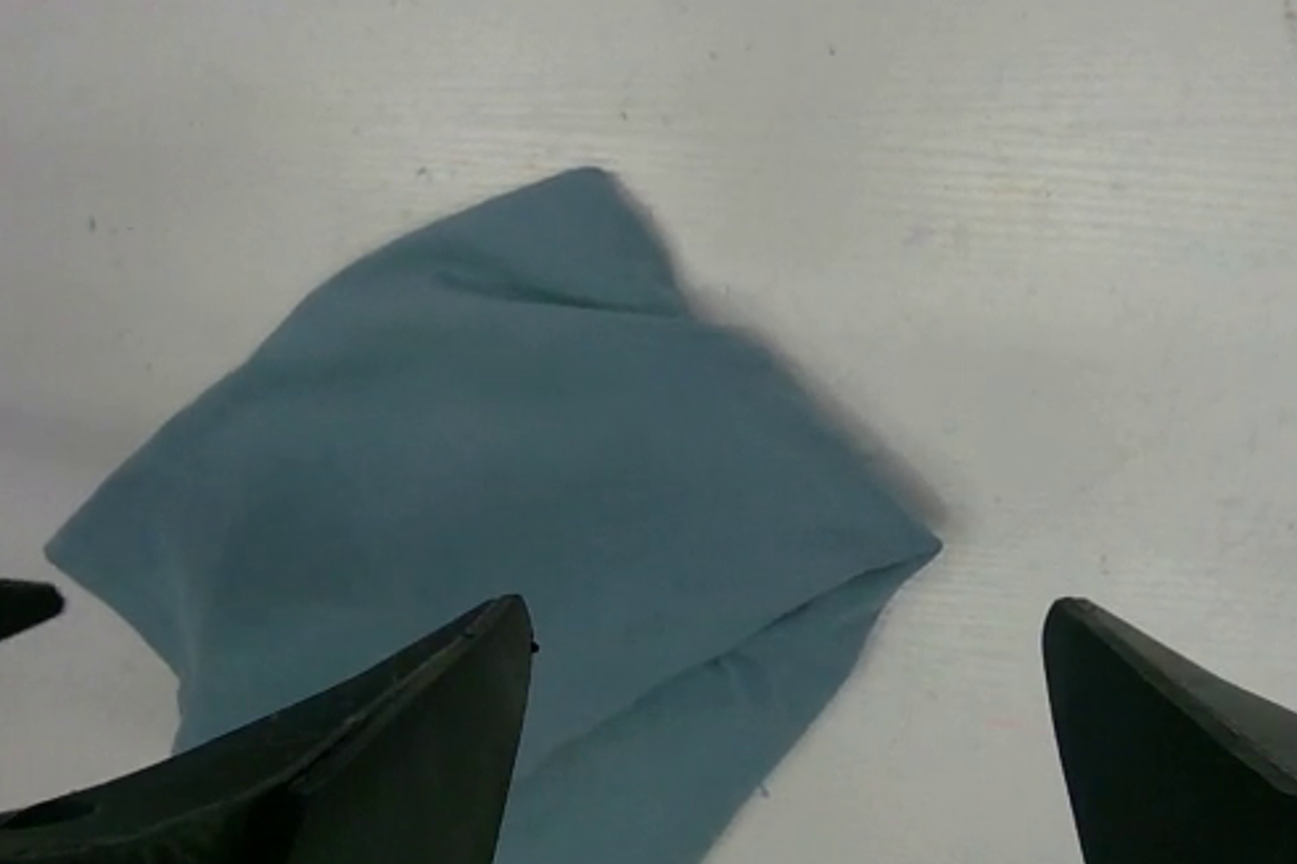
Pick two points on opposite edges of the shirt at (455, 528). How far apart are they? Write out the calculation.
Actual size ≈ 27.6 cm
Endpoints: (274, 333), (729, 823)
Size in pixels = √((729 − 274)² + (823 − 333)²) = 669 px
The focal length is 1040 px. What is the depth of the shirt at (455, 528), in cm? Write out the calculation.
Depth = focal length × actual size / size in pixels = 1040 × 27.6 / 669 = 42.9 cm
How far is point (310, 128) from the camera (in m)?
0.41
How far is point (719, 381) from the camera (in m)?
0.37
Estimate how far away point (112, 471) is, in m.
0.46
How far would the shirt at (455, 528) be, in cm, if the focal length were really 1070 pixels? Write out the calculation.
Depth = focal length × actual size / size in pixels = 1070 × 27.6 / 669 = 44.1 cm
